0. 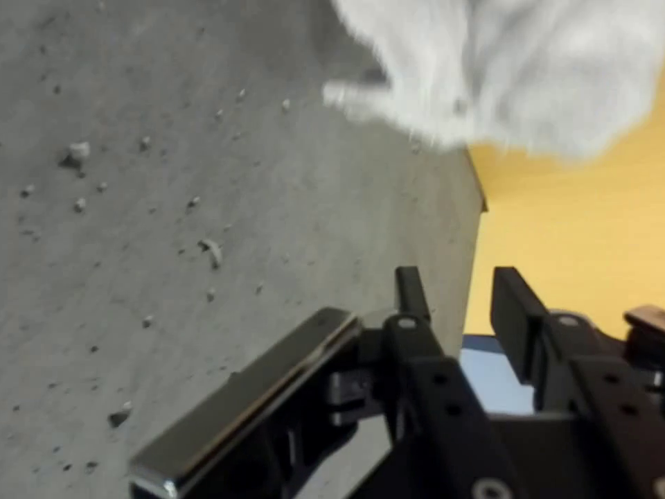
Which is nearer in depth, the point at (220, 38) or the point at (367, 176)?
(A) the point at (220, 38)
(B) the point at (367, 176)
A
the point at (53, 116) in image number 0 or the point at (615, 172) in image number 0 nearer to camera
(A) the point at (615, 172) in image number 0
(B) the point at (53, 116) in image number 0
B
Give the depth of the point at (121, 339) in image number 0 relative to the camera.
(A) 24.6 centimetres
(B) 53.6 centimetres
A
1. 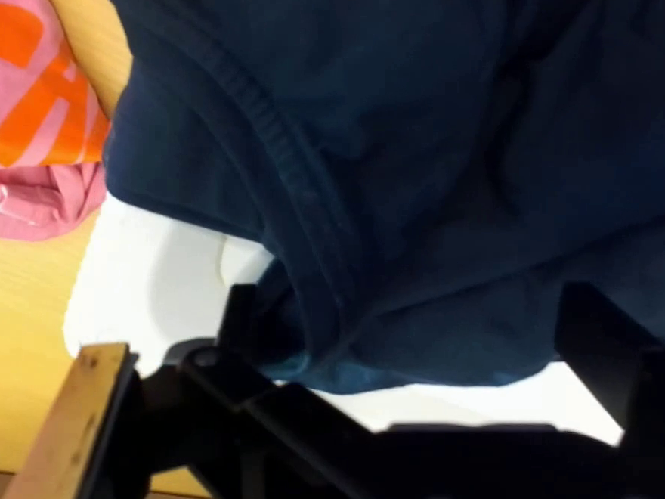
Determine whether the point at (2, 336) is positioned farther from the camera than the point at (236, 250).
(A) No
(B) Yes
B
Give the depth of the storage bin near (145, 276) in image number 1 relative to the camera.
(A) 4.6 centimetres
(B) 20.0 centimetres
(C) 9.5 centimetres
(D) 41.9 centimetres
B
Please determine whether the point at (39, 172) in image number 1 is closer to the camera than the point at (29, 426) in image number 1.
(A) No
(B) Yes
B
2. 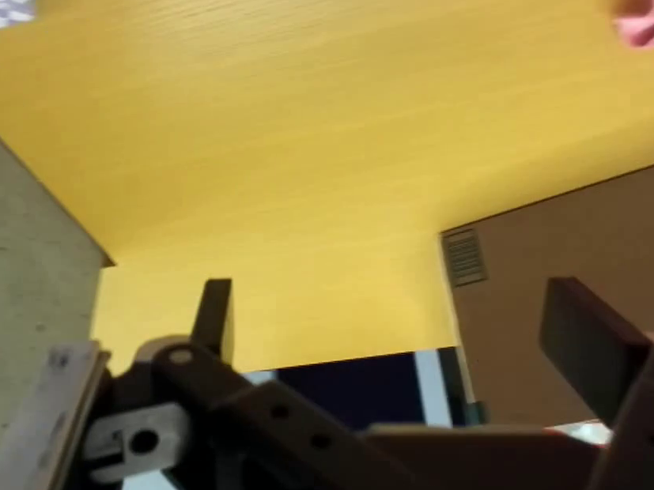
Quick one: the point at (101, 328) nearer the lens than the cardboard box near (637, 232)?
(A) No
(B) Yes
A
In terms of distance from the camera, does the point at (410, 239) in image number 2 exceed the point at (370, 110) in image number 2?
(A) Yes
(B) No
A
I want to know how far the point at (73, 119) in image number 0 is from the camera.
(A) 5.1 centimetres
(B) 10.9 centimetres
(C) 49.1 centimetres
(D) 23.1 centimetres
D
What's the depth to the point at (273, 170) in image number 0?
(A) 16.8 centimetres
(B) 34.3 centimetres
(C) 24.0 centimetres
B
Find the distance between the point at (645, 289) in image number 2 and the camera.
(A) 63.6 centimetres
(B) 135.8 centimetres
A
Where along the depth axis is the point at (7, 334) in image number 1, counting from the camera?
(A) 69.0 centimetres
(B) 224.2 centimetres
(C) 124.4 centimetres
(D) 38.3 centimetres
D
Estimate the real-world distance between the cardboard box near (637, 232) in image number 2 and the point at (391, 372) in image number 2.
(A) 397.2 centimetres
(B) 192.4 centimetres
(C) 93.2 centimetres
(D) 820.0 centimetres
B
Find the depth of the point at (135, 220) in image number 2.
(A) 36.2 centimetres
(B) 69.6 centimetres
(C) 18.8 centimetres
B
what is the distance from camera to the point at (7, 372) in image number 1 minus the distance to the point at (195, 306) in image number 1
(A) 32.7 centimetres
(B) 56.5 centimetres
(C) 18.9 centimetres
C
